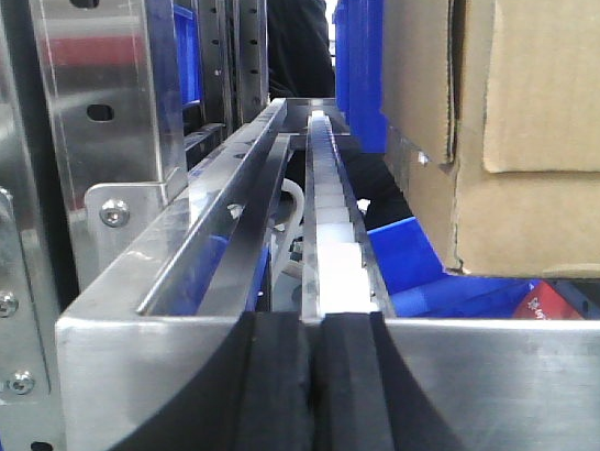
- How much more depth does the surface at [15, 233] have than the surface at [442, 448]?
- 212 mm
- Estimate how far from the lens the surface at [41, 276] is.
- 290 mm
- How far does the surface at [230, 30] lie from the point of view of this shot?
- 867 mm
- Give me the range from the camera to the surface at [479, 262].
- 231 mm
